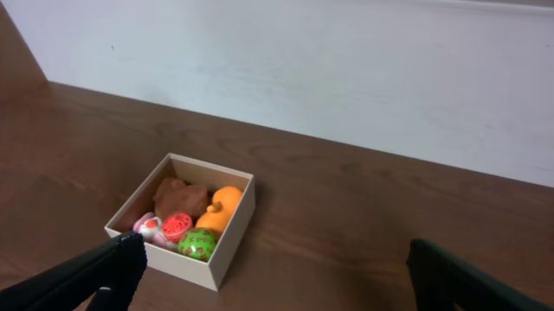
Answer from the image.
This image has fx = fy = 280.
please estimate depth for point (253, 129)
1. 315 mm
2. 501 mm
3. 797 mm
3.
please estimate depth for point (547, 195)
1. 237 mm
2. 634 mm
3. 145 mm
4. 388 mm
2.
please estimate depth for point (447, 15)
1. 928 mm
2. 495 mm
2.
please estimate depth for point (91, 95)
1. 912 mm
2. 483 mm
1.
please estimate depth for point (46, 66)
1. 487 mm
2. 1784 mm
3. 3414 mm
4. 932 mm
4.
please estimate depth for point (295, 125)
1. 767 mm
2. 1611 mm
1.
